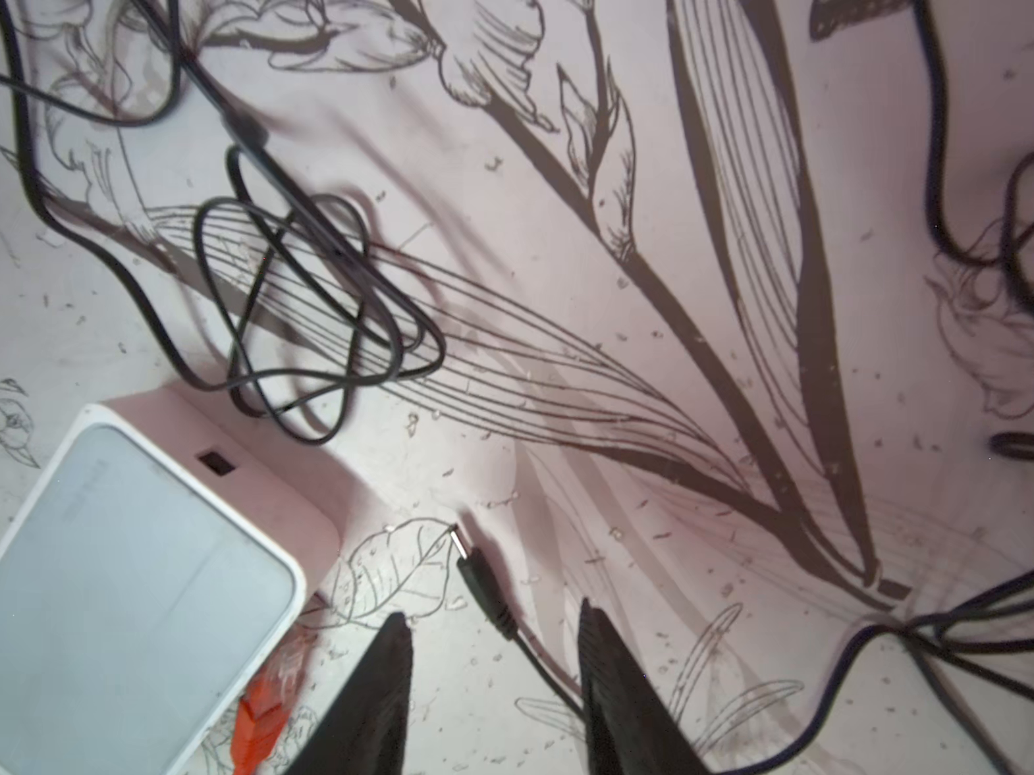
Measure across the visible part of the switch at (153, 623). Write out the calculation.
Real size ≈ 7.0 cm
Edge pixels: (11, 521), (244, 688)
Apparent size = √((244 − 11)² + (688 − 521)²) = 287 px
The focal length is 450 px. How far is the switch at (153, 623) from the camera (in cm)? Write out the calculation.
Depth = focal length × real size ÷ apparent size = 450 × 7.0 ÷ 287 = 11.0 cm
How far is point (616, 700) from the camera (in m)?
0.070
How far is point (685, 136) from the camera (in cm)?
11.2
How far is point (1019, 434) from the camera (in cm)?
11.9
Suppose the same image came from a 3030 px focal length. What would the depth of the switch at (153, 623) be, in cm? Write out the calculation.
Depth = focal length × real size ÷ apparent size = 3030 × 7.0 ÷ 287 = 73.9 cm
